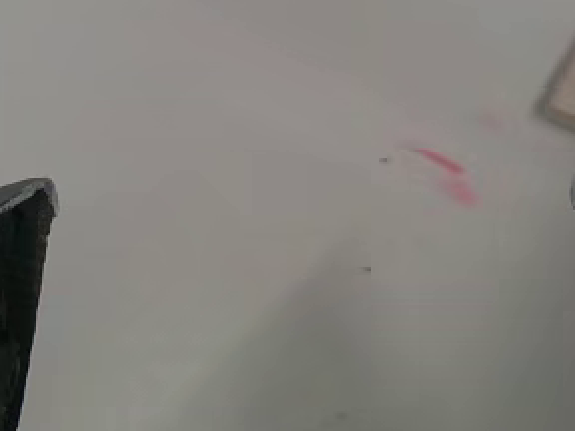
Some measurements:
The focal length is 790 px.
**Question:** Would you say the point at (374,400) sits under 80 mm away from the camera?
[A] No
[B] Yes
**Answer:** [A] No

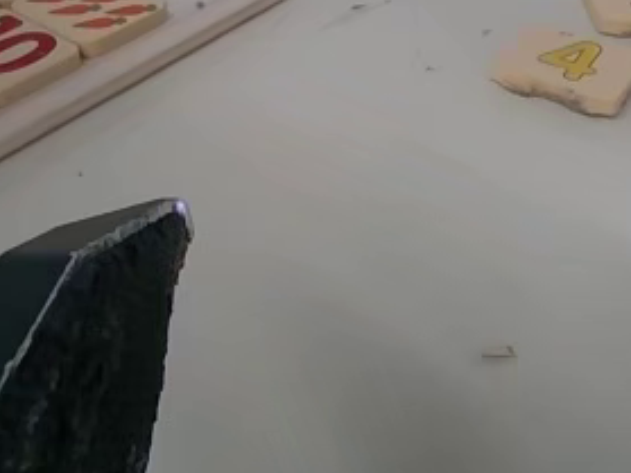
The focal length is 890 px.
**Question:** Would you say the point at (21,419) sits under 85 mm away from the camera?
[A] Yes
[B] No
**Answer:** [A] Yes

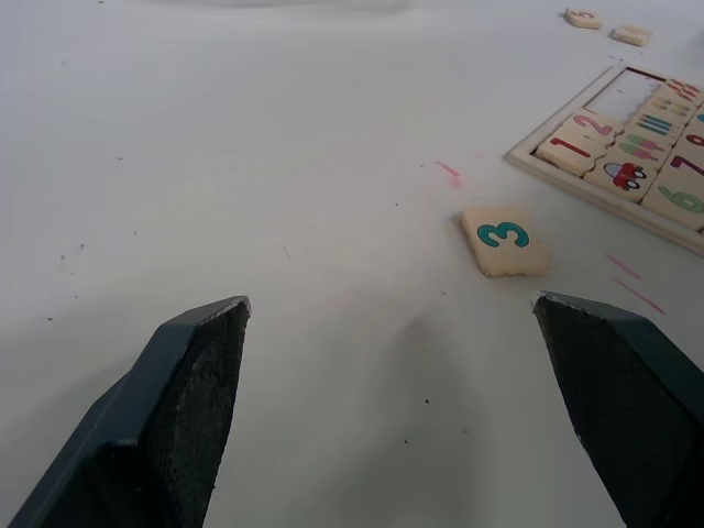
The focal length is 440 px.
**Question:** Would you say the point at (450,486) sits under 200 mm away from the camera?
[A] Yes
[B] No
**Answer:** [A] Yes

